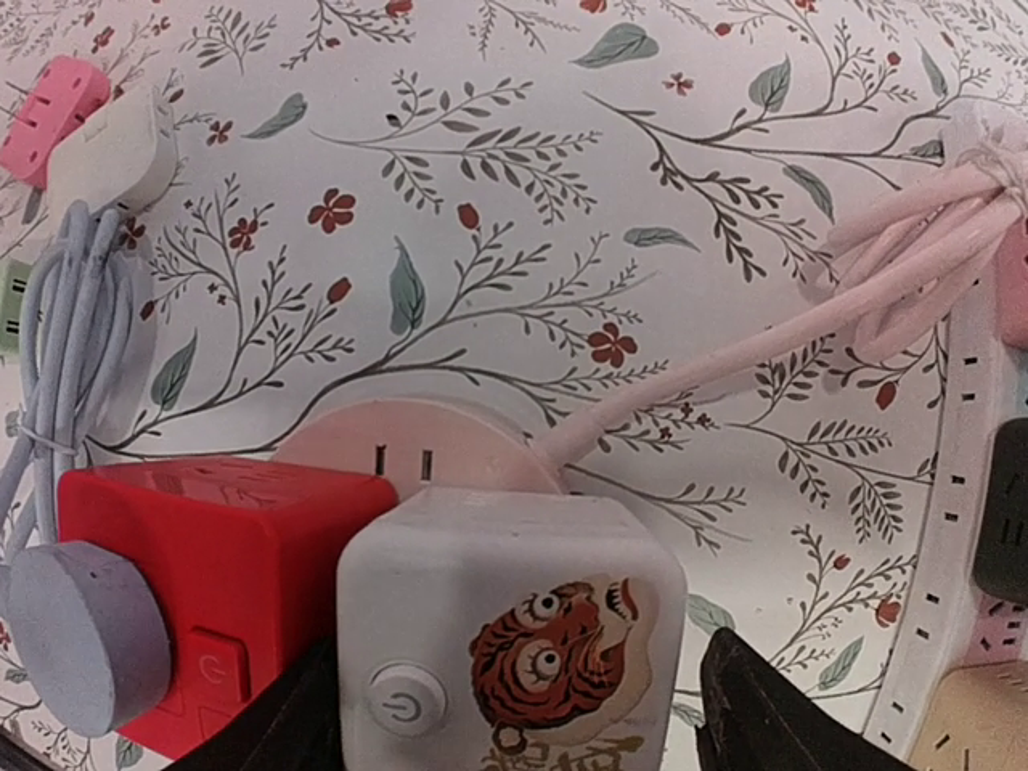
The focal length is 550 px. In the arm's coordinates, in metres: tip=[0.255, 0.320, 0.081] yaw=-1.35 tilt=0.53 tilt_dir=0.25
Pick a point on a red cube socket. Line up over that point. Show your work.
Red cube socket: pixel (233, 538)
Where the gripper would land: (522, 665)
Gap right in the image ~ -0.046 m
Gap up in the image ~ 0.027 m
Image right, in the arm's axes = (cos(yaw), sin(yaw)) = (cos(-1.35), sin(-1.35)) = (0.219, -0.976)
Image up, in the arm's axes = (-sin(yaw), cos(yaw)) = (0.976, 0.219)
Move = gap right * image right + gap up * image up = -0.046 * (0.219, -0.976) + 0.027 * (0.976, 0.219) = (0.016, 0.051) m
Target = tip + move = (0.255, 0.320) + (0.016, 0.051) = (0.271, 0.371) m
Length of the move = sqrt(0.016**2 + 0.051**2) = 0.053 m
Already lined up (within 0.02 m)? 0.053 >= 0.02, so no
